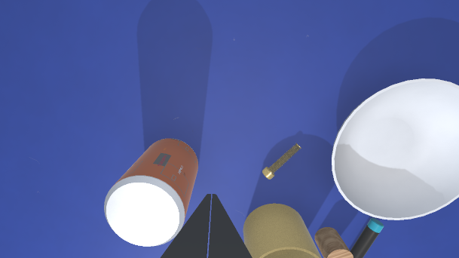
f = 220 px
Question: What's the move from fingertips to the bowl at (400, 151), per gripper axis?
Answer: right 9.4 in / up 0.1 in / forward 5.2 in

Question: What's the move from fingertips to the marker, per gripper axis?
Answer: right 8.3 in / down 4.9 in / forward 5.6 in

Question: What's the move from fingertips to the cylinder at (332, 244), per gripper axis?
Answer: right 6.1 in / down 4.8 in / forward 5.0 in

Question: What's the move from fingertips to the spot at (117, 50), per gripper axis?
Answer: left 4.7 in / up 5.0 in / forward 5.0 in

Question: What's the move from fingertips to the spot at (260, 91), per gripper axis?
Answer: right 2.2 in / up 3.0 in / forward 5.1 in

